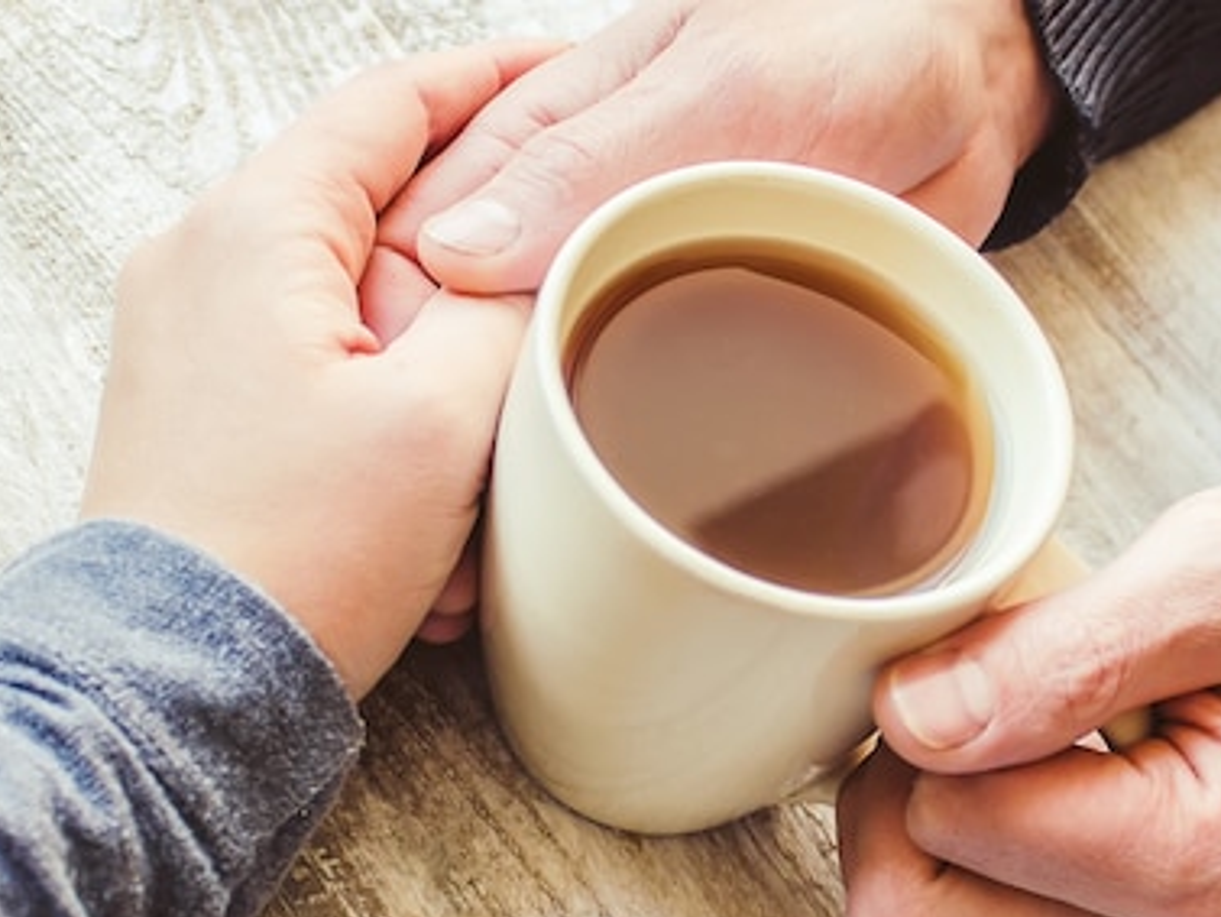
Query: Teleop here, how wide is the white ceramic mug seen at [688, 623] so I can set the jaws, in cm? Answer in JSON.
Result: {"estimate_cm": 7.5}
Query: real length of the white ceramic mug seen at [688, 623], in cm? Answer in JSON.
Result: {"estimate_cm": 10.8}
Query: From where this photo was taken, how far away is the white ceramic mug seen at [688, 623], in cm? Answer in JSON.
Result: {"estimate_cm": 42.9}
